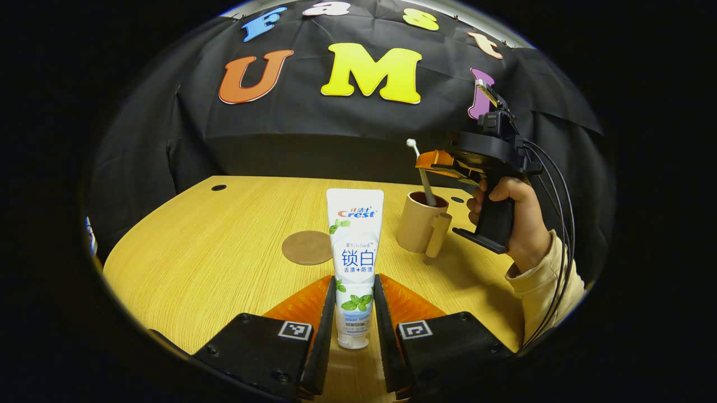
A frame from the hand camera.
Query: depth of the round coaster at (307, 247)
Spell it out.
Result: twenty-six centimetres
Query: For this image, determine the depth of the surface at (340, 220). Spell it out.
Result: eleven centimetres
Query: Find the distance between the toothpaste at (355, 262) and the camera. Spell it out.
Result: twelve centimetres
Query: Quick one: depth of the desktop at (213, 245)? Spell it out.
Result: twenty-two centimetres
Query: i need the depth for the cup at (421, 223)
Spell it out.
Result: twenty-six centimetres
Query: Is the surface at (405, 161) less than 35 centimetres from the camera? True or false?
Result: false
Query: Find the distance between the surface at (288, 310) and the camera. Spell it out.
Result: nine centimetres
